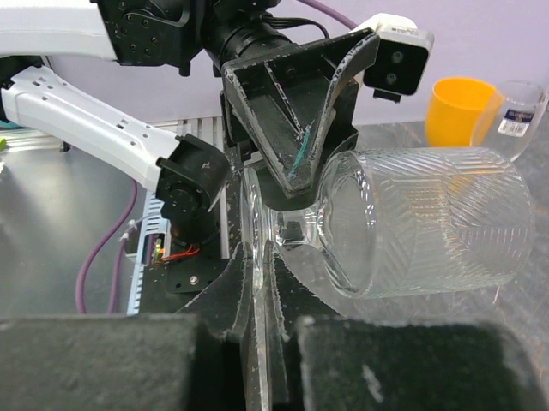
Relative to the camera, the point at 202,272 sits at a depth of 48 centimetres.
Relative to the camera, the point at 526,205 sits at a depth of 14 centimetres.
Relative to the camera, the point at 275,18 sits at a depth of 30 centimetres.
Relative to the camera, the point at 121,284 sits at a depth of 47 centimetres.
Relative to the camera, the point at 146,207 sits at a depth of 57 centimetres.
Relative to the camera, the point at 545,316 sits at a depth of 44 centimetres.
